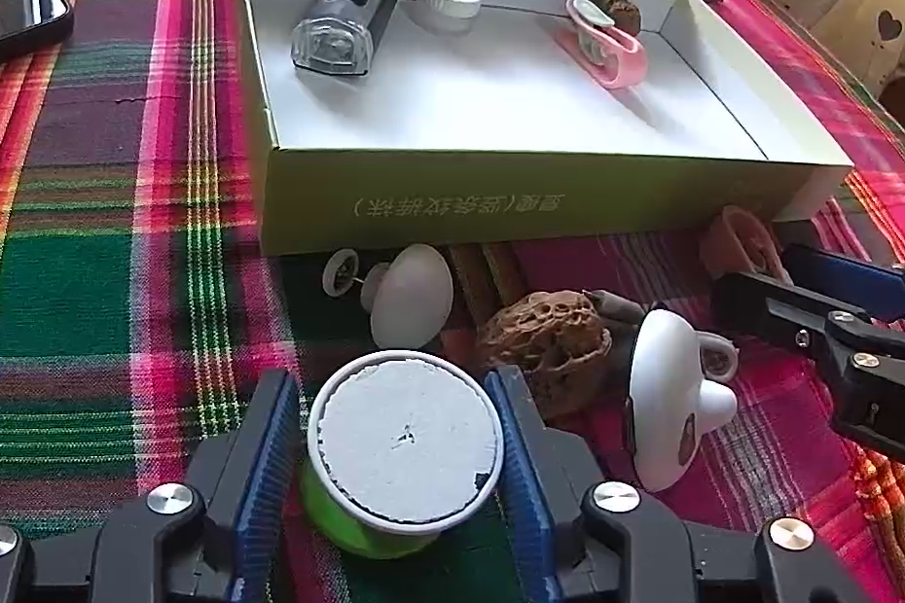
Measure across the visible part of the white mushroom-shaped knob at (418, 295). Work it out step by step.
Physical size ≈ 2.0 cm
Edges: (366, 312), (452, 285)
Size in the image = √((452 - 366)² + (312 - 285)²) = 90 px
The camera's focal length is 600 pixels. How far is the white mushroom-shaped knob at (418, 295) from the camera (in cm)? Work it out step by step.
Distance from the camera = focal length · physical size / size in the image = 600 · 2.0 / 90 = 13.3 cm
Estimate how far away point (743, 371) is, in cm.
16.3
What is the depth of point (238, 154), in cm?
17.7
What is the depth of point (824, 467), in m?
0.143
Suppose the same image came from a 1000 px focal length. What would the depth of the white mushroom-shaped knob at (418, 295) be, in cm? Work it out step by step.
Distance from the camera = focal length · physical size / size in the image = 1000 · 2.0 / 90 = 22.2 cm
